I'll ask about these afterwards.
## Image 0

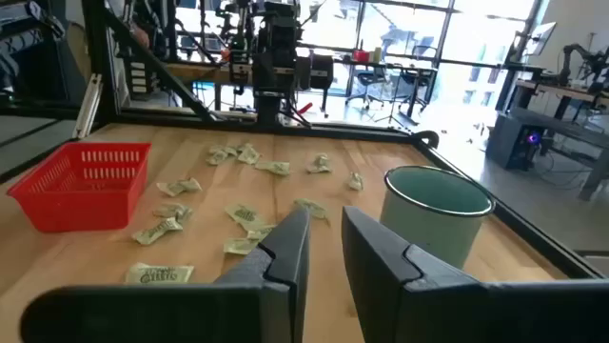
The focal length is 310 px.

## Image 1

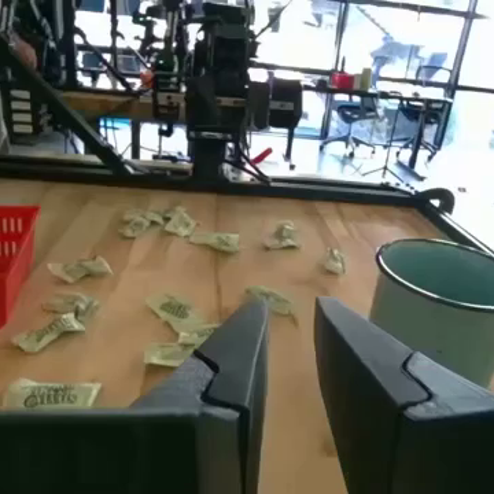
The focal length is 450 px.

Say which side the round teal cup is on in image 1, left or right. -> Right
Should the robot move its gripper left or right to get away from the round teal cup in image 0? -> Left
